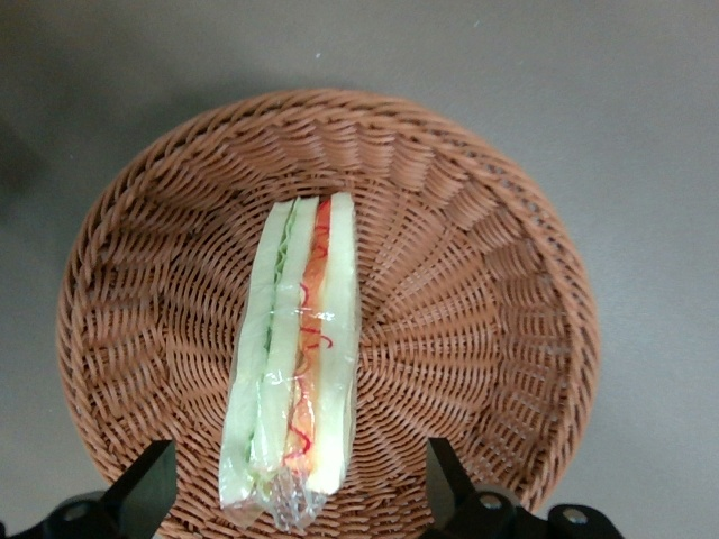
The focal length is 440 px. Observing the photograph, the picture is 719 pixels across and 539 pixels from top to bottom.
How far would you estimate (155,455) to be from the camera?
0.425 ft

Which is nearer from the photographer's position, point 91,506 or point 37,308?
point 91,506

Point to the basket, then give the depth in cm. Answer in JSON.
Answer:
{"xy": [483, 282], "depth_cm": 26.1}

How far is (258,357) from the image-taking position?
7.16 inches

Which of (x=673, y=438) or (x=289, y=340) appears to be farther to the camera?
(x=673, y=438)

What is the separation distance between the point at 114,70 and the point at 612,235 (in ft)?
1.036

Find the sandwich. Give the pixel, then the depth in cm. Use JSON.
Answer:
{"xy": [299, 357], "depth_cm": 18.1}

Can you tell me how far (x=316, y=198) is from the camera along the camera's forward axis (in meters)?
0.241

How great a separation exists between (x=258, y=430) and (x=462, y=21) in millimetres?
237

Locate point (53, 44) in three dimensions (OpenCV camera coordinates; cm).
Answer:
(-18.0, -13.4, 25.3)

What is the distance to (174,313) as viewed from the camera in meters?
0.273

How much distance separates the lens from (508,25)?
24.3 centimetres

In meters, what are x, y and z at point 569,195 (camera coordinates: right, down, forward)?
(0.125, -0.048, 0.263)

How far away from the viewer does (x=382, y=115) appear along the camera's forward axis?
203mm

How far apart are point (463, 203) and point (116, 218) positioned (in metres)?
0.179

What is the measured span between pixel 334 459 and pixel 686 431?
26.6 centimetres

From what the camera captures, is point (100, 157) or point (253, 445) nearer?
point (253, 445)

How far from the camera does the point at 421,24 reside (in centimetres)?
24.4

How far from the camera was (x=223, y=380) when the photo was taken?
281 millimetres
